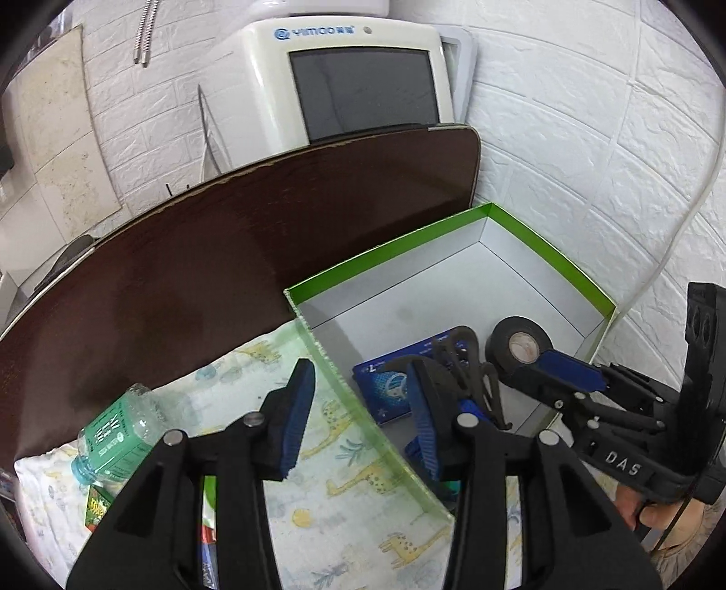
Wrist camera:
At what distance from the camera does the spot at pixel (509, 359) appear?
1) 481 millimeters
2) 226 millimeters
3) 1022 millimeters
2
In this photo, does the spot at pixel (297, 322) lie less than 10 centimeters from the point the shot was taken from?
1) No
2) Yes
1
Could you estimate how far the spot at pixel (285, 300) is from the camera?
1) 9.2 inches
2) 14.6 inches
1
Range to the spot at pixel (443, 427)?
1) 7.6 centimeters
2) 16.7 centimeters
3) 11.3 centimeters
1
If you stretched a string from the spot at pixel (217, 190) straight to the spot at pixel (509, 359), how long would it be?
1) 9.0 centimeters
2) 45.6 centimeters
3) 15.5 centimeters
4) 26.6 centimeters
4
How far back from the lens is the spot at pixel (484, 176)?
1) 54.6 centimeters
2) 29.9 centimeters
2
